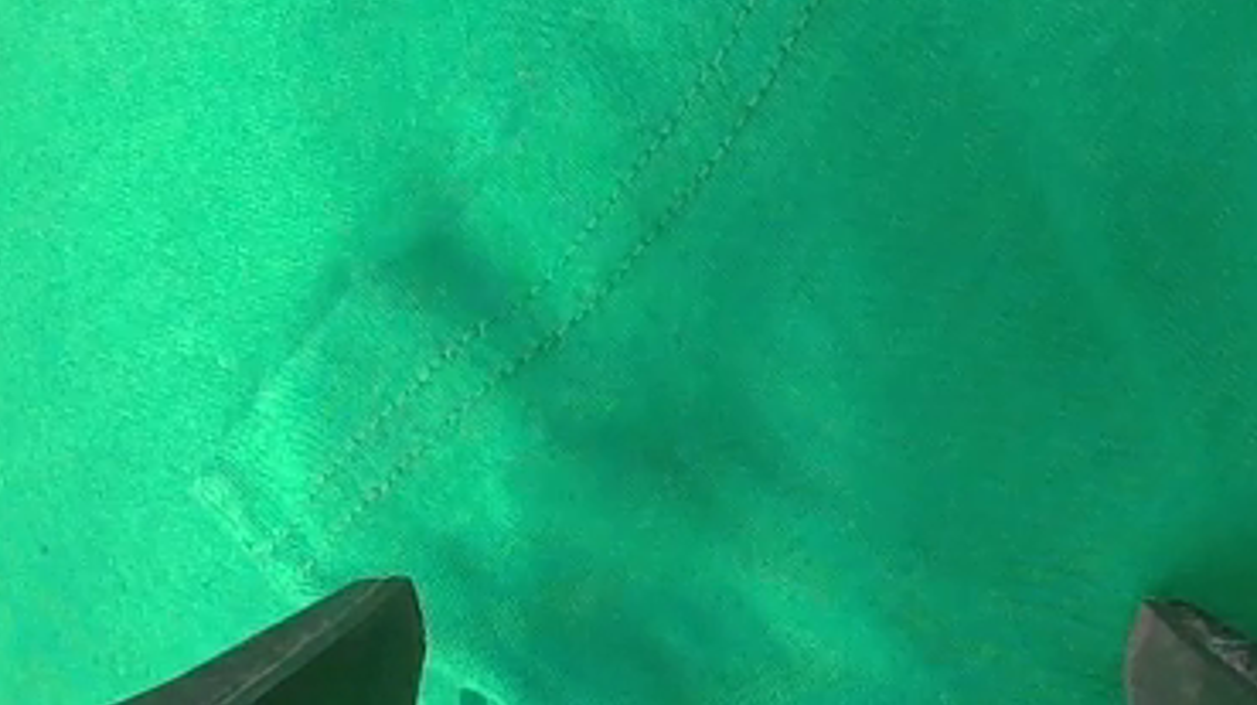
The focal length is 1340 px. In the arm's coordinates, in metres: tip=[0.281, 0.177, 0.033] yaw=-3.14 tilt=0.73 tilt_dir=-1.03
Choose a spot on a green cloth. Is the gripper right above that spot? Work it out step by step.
Green cloth: at (805, 182)
Spot straight below the gripper: (817, 592)
Offset right in the picture: about -0.002 m
Offset up in the picture: about 0.049 m
Picture right, in the arm's axes = (cos(yaw), sin(yaw)) = (cos(-3.14), sin(-3.14)) = (-1.000, -0.002)
Picture up, in the arm's axes = (-sin(yaw), cos(yaw)) = (0.002, -1.000)
Move = offset right * picture right + offset up * picture up = -0.002 * (-1.000, -0.002) + 0.049 * (0.002, -1.000) = (0.002, -0.049) m
Target = tip + move = (0.281, 0.177) + (0.002, -0.049) = (0.283, 0.128) m
Length of the move = sqrt(0.002^2 + (-0.049)^2) = 0.049 m
Lined up (within 0.02 m)? 0.049 >= 0.02, so no
